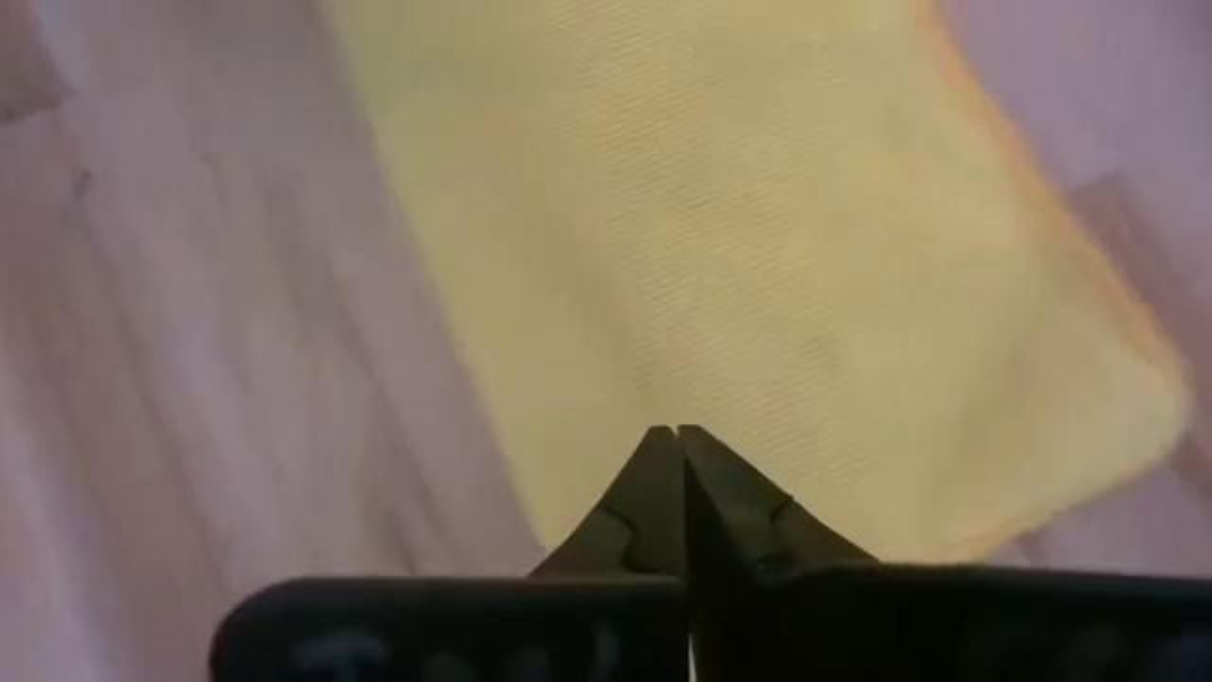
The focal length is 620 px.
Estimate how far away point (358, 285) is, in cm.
15.6
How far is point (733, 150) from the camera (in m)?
0.158
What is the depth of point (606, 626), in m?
0.035
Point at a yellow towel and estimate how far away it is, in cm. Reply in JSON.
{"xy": [754, 249], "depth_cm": 15.3}
